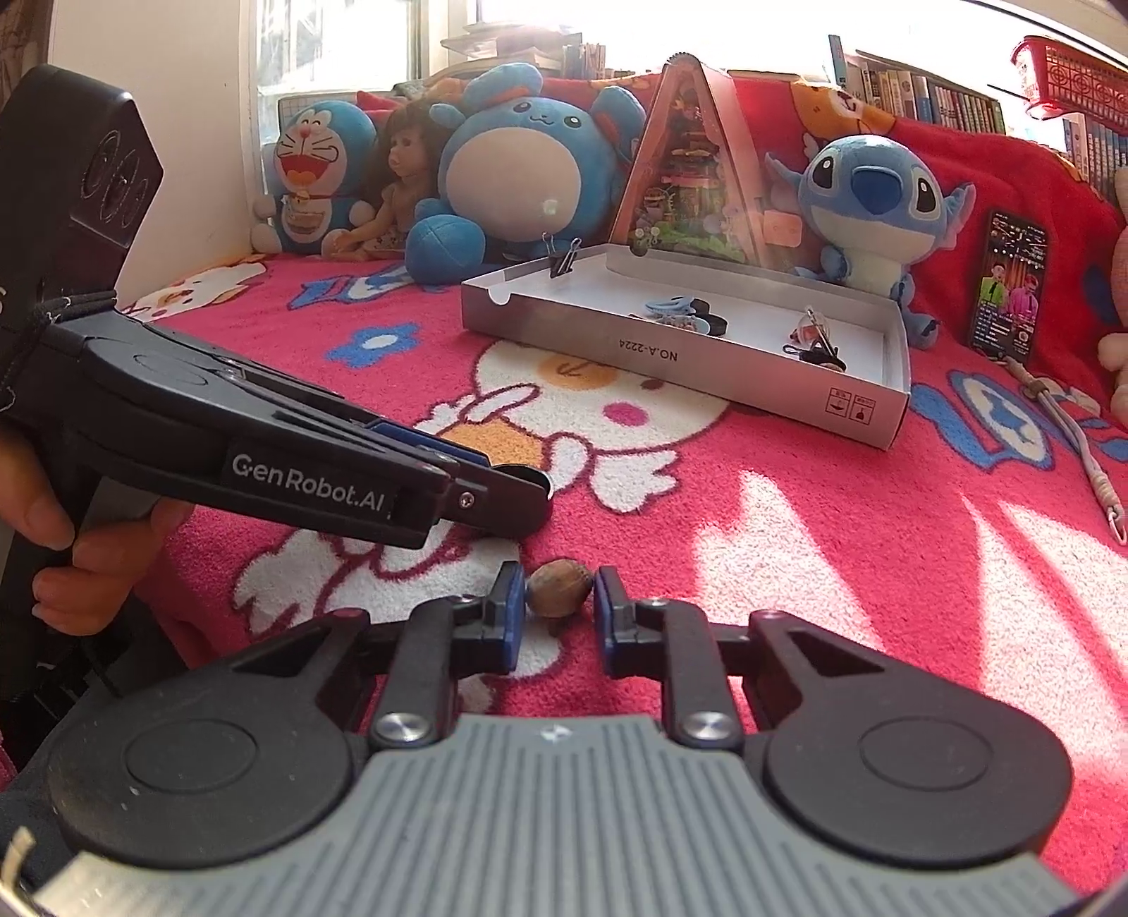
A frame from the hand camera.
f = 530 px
[request] Would a small pan to the left move the phone closer to the edge of the picture?
[reply] yes
[request] Is the left half of the image free of the phone?
[reply] yes
[request] Cutting a taut straight cable from the camera to each object, which object, the phone or the brown acorn-like nut at pixel (558, 587), gets the shorter cable?
[reply] the brown acorn-like nut
[request] If a radar at the camera scanned the scene, which of the brown acorn-like nut at pixel (558, 587) or the phone would give the longer echo delay?
[reply] the phone
